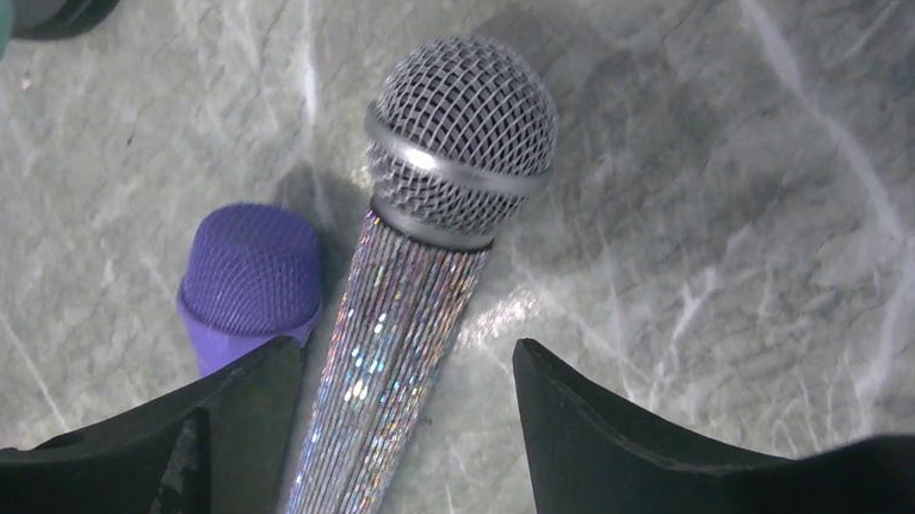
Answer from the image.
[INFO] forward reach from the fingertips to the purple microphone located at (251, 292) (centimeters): 1.8
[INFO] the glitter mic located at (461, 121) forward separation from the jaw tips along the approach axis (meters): 0.022
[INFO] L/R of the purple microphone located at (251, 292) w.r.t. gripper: left
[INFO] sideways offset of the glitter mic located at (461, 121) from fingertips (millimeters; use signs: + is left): -14
